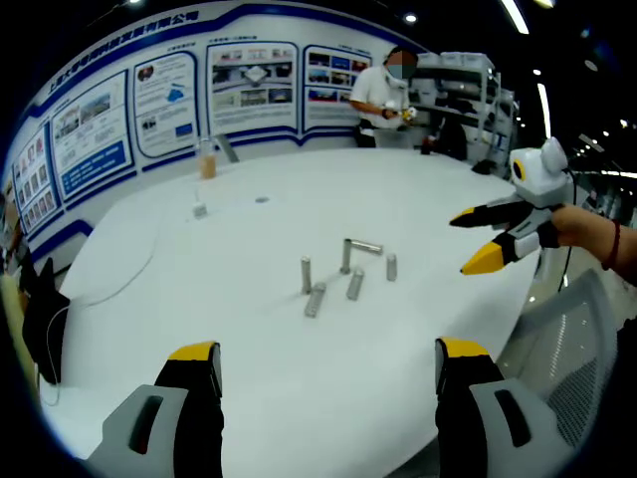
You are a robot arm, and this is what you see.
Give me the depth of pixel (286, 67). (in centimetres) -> About 160.0 centimeters.
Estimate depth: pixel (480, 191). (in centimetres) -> About 73.7 centimeters.
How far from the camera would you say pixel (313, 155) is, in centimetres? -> About 104.5 centimeters.
